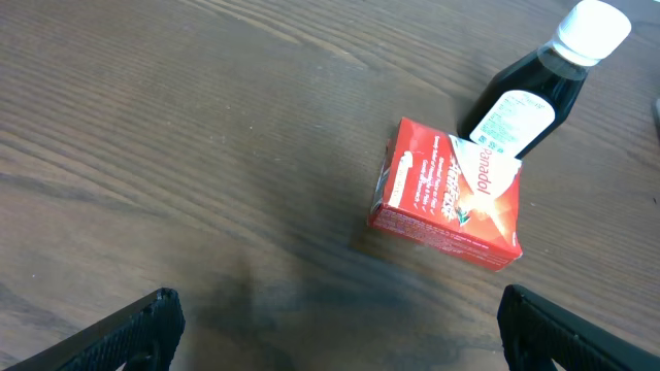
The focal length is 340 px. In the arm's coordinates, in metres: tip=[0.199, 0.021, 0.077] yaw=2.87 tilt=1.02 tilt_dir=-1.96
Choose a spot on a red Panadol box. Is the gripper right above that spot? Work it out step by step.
Red Panadol box: at (446, 199)
Where the gripper would land: (295, 342)
Gap right in the image: about 0.079 m
Gap up in the image: about 0.075 m
Image right, in the arm's axes = (cos(yaw), sin(yaw)) = (cos(2.87), sin(2.87)) = (-0.963, 0.268)
Image up, in the arm's axes = (-sin(yaw), cos(yaw)) = (-0.268, -0.963)
Move = gap right * image right + gap up * image up = 0.079 * (-0.963, 0.268) + 0.075 * (-0.268, -0.963) = (-0.096, -0.051) m
Goal = tip + move = (0.199, 0.021) + (-0.096, -0.051) = (0.103, -0.030) m
Distance to move = sqrt((-0.096)^2 + (-0.051)^2) = 0.109 m
Lined up (within 0.02 m)? 0.109 >= 0.02, so no
